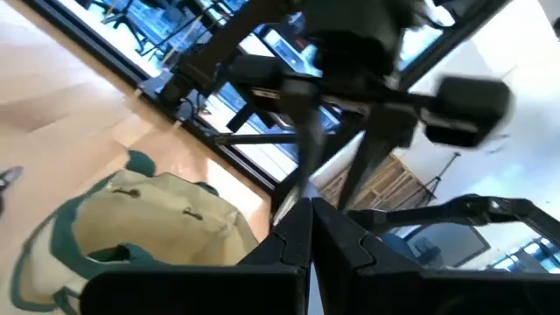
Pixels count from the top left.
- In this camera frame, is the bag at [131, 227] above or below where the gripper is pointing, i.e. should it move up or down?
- down
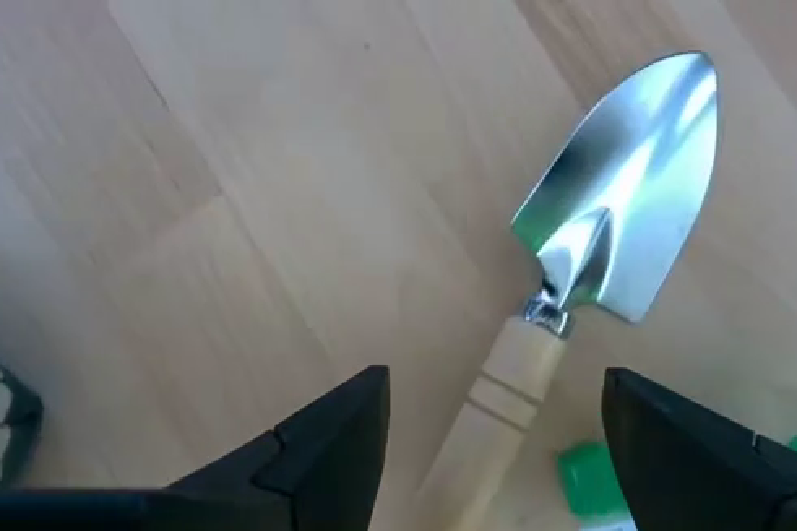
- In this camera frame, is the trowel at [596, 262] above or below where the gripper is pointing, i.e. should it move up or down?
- up
